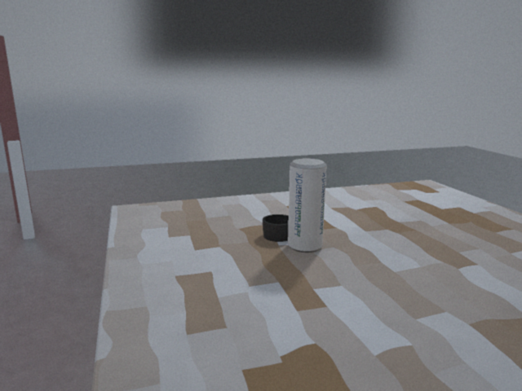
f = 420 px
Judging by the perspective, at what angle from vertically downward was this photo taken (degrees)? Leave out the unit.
73
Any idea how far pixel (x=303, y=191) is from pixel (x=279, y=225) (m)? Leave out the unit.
0.084
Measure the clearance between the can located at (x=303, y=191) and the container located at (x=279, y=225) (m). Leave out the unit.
0.006
